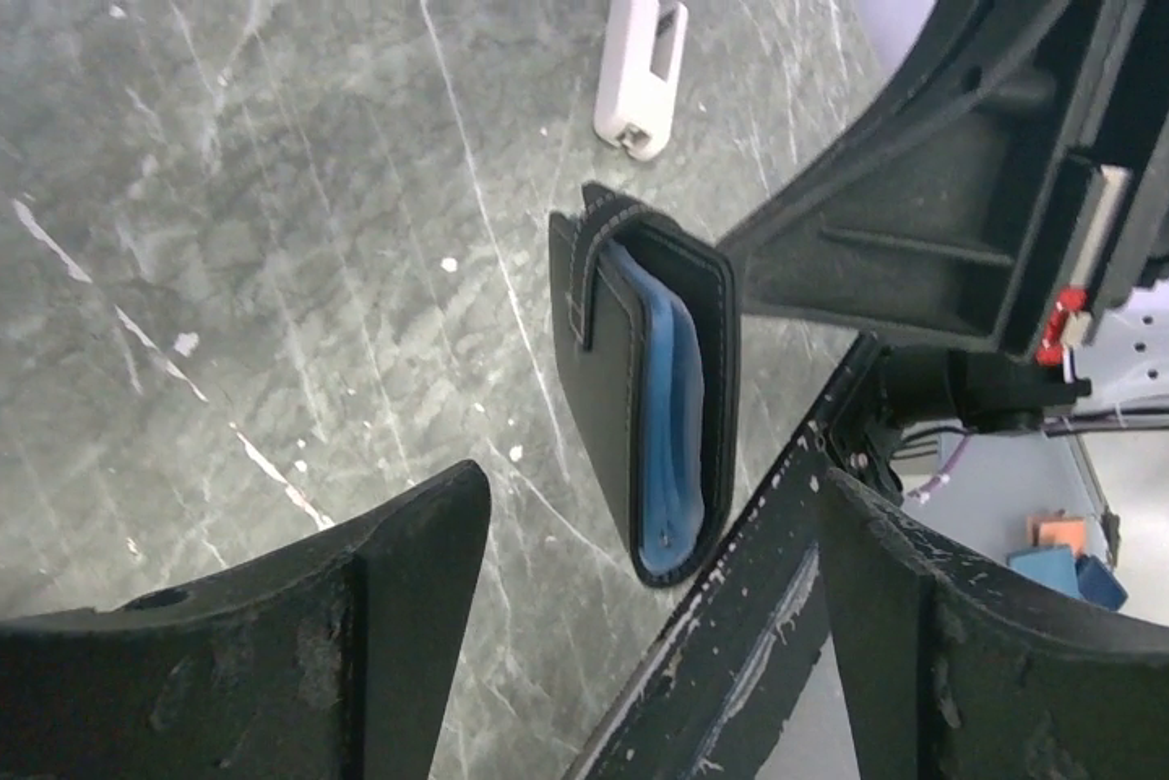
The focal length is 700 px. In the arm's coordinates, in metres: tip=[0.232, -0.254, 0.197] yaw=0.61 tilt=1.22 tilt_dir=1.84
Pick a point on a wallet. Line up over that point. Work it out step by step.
Wallet: at (650, 408)
Going straight down, the gripper lands at: (649, 476)
Offset right in the picture ≈ -0.006 m
Offset up in the picture ≈ 0.013 m
Picture right, in the arm's axes = (cos(yaw), sin(yaw)) = (cos(0.61), sin(0.61)) = (0.820, 0.573)
Picture up, in the arm's axes = (-sin(yaw), cos(yaw)) = (-0.573, 0.820)
Move = offset right × picture right + offset up × picture up = -0.006 × (0.820, 0.573) + 0.013 × (-0.573, 0.820) = (-0.012, 0.007) m
Target = tip + move = (0.232, -0.254) + (-0.012, 0.007) = (0.220, -0.247) m
Length of the move = √((-0.012)² + 0.007²) = 0.014 m
Lined up to begin with (within 0.02 m)? 0.014 < 0.02, so yes
